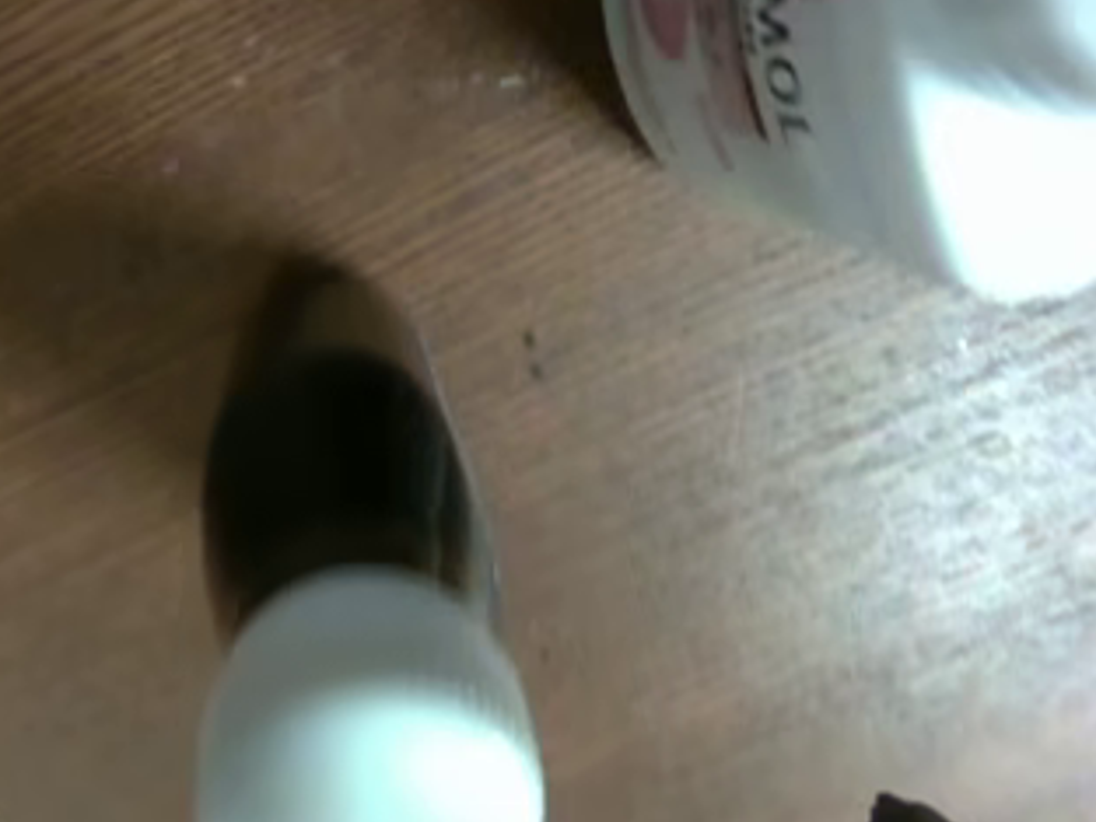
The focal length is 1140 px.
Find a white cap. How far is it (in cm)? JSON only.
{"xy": [369, 739], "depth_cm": 9.4}
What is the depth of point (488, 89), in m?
0.18
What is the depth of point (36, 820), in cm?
22.3
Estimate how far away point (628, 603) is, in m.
0.21
